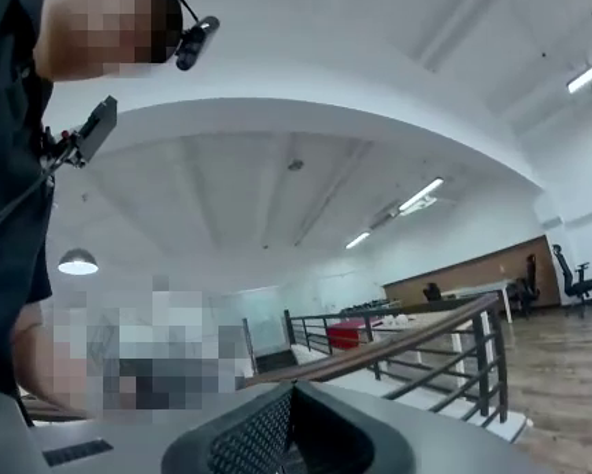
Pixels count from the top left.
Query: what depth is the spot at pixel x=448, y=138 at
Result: 1.36 meters
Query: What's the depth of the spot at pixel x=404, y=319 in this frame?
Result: 2.30 meters
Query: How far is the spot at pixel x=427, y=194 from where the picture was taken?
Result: 4.11 meters
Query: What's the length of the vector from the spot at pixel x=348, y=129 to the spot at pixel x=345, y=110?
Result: 0.15 meters
